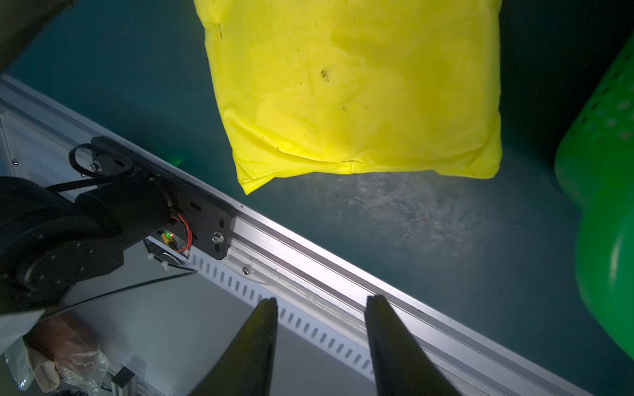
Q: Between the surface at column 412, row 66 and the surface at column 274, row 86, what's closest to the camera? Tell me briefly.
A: The surface at column 412, row 66 is closer.
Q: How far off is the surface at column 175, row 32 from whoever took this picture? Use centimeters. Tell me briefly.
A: It's about 19.8 centimetres away.
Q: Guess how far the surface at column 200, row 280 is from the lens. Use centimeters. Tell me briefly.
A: About 30.1 centimetres.
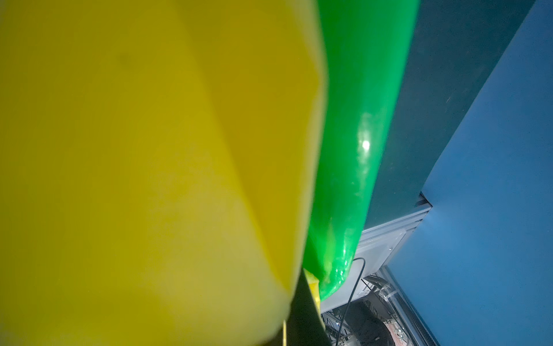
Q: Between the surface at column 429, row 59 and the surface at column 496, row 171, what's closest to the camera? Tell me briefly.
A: The surface at column 429, row 59 is closer.
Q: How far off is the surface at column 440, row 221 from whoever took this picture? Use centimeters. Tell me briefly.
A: It's about 37.3 centimetres away.
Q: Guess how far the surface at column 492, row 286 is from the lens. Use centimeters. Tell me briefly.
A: About 31.5 centimetres.
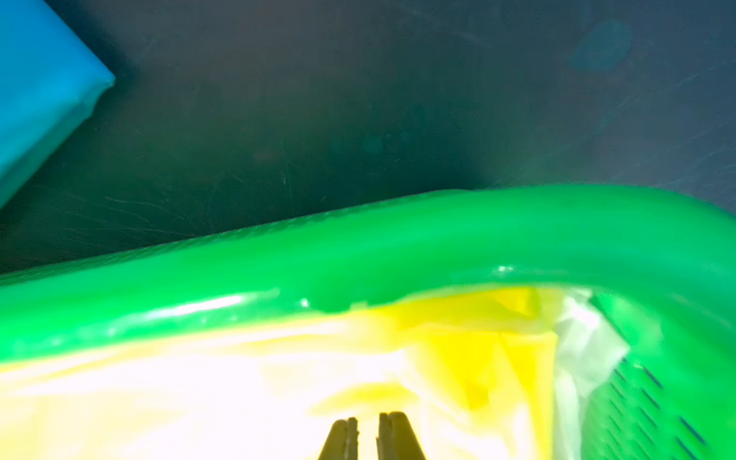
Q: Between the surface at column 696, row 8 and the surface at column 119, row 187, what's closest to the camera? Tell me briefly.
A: The surface at column 696, row 8 is closer.
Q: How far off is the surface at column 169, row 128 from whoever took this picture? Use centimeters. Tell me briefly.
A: It's about 14.7 centimetres away.
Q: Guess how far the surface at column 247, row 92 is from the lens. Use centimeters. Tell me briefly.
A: About 14.0 centimetres.
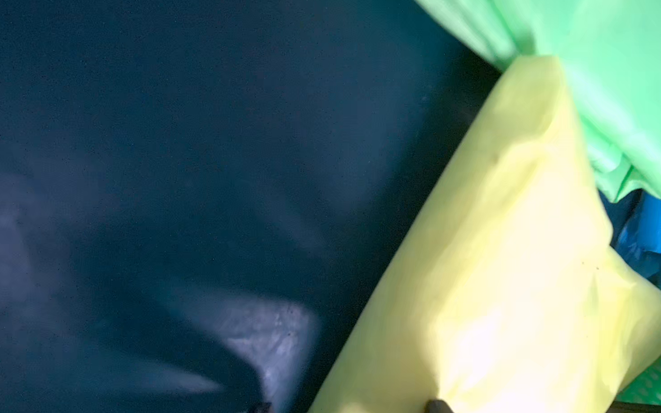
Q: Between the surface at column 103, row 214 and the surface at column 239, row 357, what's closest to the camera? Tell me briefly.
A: The surface at column 103, row 214 is closer.
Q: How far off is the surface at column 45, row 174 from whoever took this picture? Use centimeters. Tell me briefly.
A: It's about 5.9 centimetres away.
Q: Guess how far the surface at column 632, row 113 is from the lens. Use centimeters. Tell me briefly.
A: About 9.4 centimetres.
